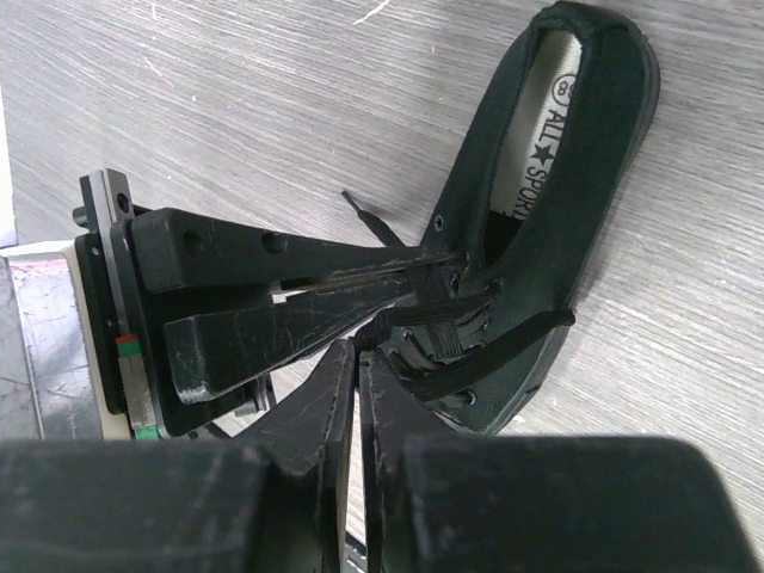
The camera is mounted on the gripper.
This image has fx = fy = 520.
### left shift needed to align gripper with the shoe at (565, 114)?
no

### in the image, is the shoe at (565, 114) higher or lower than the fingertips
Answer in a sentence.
The shoe at (565, 114) is higher in the image.

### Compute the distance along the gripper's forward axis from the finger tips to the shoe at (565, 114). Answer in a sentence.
To be level with the shoe at (565, 114), the gripper must still advance 8.9 centimetres.

